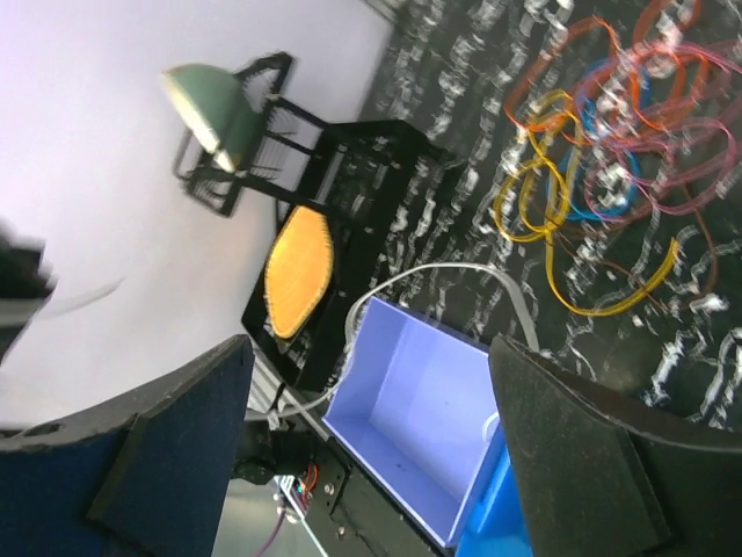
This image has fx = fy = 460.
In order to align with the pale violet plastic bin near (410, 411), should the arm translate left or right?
Right
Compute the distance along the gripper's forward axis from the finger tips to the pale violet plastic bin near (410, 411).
Around 15.4 cm
